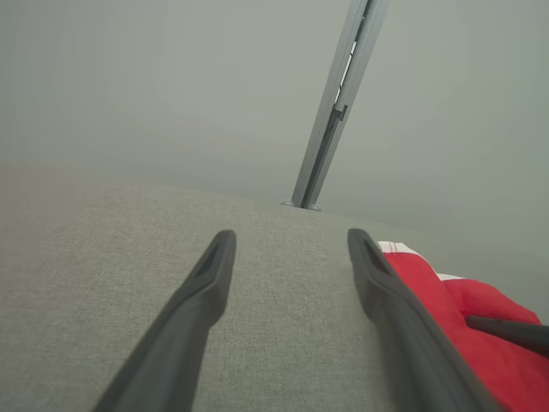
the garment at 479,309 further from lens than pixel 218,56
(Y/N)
N.

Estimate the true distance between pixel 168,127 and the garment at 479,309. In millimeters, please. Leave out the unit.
644

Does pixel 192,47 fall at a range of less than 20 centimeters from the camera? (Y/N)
N.

